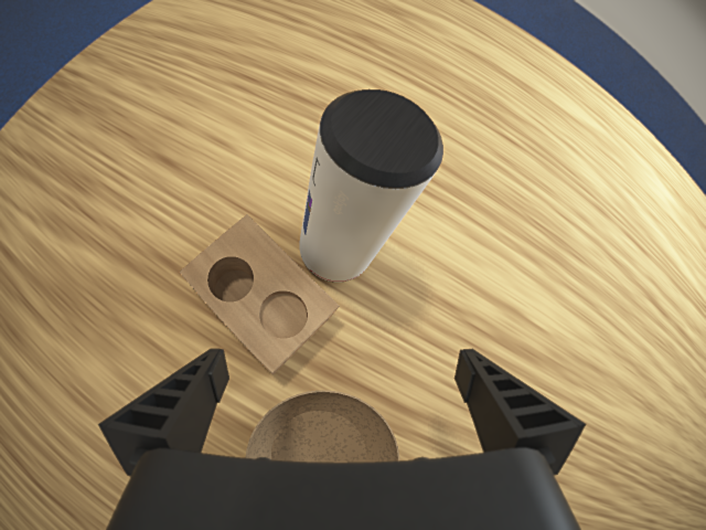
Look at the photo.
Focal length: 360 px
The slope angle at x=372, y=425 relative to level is 62°.
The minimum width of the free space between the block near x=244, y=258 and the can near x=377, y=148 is 1 centimetre.
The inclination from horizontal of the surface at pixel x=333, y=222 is 90°.
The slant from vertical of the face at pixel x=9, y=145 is 90°.
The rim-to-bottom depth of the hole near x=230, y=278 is 3 centimetres.
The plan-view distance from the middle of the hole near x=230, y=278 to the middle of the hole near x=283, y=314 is 4 centimetres.
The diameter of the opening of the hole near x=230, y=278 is 3 centimetres.
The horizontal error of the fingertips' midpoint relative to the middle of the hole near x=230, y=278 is 8 centimetres.
